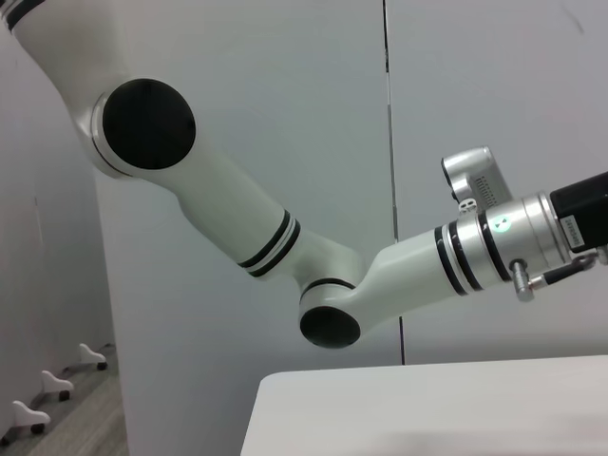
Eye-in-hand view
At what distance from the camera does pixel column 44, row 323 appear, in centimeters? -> 327.8
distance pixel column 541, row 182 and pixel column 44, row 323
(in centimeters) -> 314.3
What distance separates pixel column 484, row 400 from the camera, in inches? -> 26.0
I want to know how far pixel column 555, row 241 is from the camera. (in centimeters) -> 39.0
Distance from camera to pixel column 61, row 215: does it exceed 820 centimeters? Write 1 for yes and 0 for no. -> 0
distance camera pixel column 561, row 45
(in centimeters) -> 75.2
